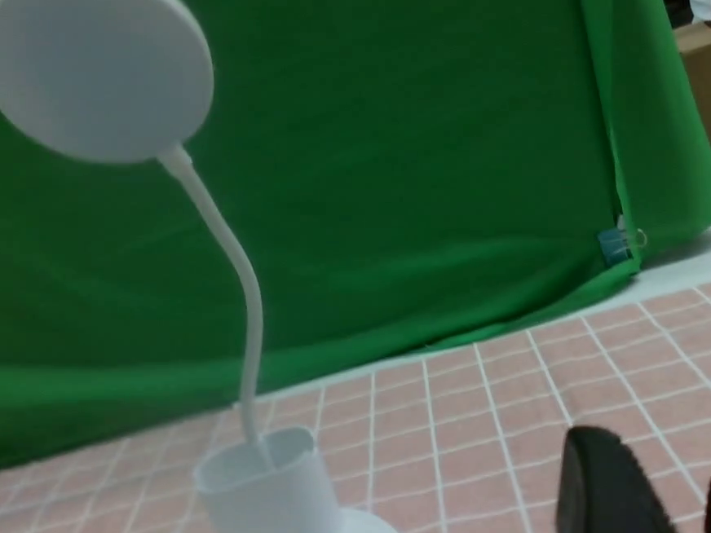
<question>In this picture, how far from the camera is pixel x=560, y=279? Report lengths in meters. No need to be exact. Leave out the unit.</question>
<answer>0.66</answer>
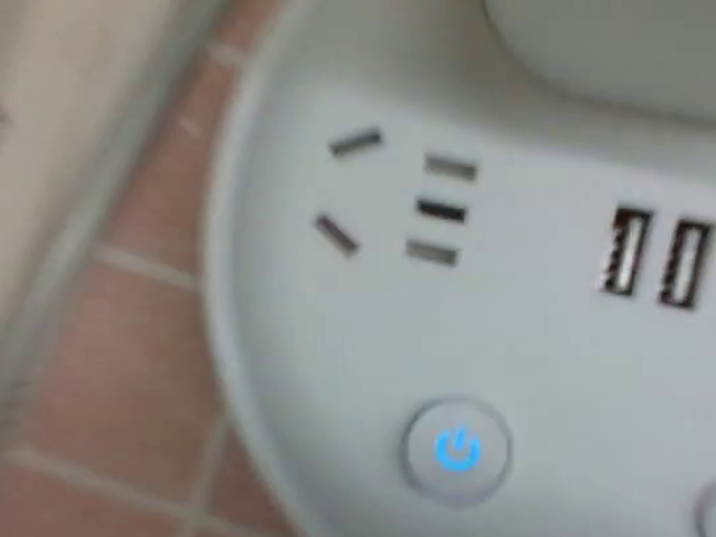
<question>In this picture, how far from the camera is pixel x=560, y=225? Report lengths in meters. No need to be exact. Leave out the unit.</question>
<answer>0.17</answer>
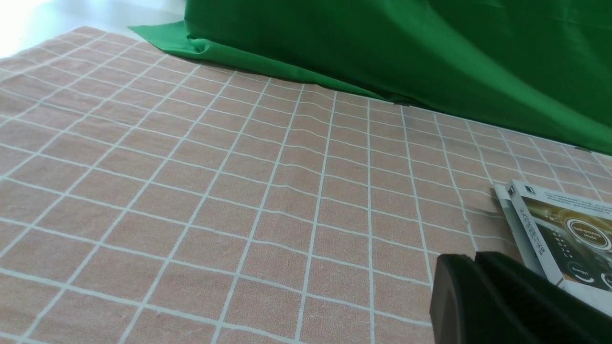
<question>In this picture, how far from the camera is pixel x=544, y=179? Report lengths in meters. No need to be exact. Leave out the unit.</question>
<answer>0.52</answer>
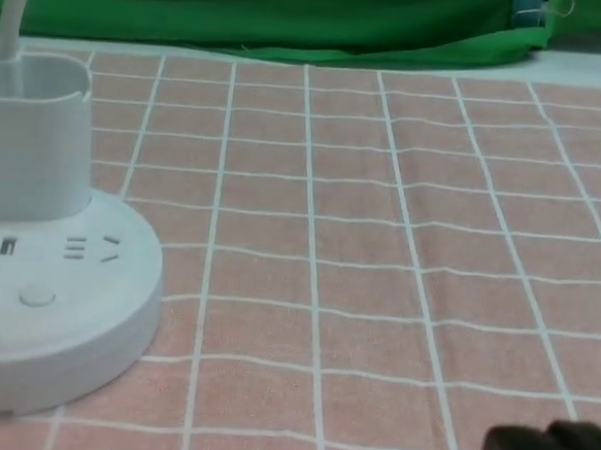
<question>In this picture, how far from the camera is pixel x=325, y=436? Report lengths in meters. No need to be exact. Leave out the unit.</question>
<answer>0.34</answer>
